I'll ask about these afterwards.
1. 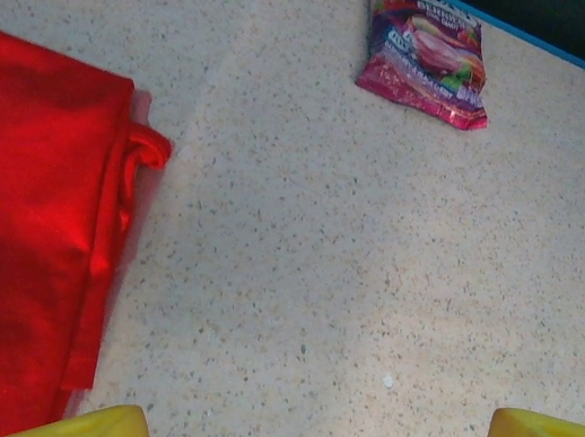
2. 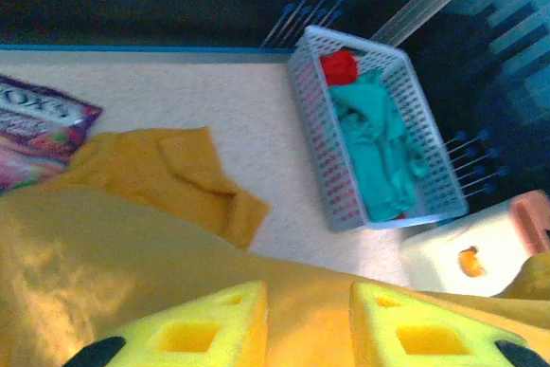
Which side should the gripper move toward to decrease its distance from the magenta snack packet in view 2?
Left.
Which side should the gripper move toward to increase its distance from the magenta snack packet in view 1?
Left.
